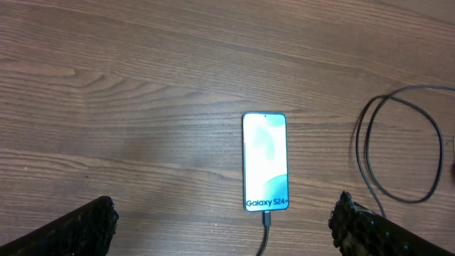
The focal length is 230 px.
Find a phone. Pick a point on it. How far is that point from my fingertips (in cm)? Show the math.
Where the fingertips would meet: pixel (225, 210), depth ≈ 9.5 cm
Phone: pixel (266, 180), depth ≈ 37.1 cm
Ahead = object depth − fingertip depth = 37.1 − 9.5 = 27.6 cm
Right of the fingertips ≈ 6.2 cm
Down from the fingertips ≈ 5.0 cm
Distance = √(ahead² + right² + down²) = √(27.6² + 6.2² + 5.0²) = 28.7 cm
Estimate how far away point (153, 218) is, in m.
0.335
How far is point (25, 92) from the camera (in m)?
0.315
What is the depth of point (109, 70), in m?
0.343
